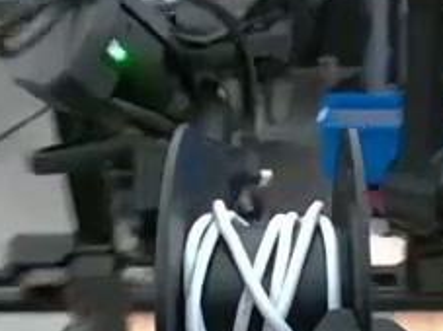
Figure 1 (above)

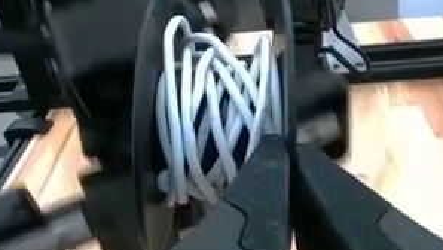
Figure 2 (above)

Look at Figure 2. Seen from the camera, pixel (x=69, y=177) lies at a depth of 56.3 cm.
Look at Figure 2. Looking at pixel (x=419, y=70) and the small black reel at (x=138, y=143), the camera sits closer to the small black reel at (x=138, y=143).
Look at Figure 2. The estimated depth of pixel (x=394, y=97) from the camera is 60.1 cm.
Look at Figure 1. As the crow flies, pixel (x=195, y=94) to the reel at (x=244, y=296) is 28.6 cm.
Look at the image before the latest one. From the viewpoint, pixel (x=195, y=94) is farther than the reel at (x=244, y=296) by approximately 27.7 cm.
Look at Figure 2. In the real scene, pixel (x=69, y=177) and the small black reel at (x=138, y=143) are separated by 47.2 cm, point to point.
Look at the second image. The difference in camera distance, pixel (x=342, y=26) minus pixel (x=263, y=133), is 57.9 cm.
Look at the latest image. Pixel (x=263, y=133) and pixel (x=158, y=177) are 3.0 cm apart.
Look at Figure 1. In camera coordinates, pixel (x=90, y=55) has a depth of 33.5 cm.
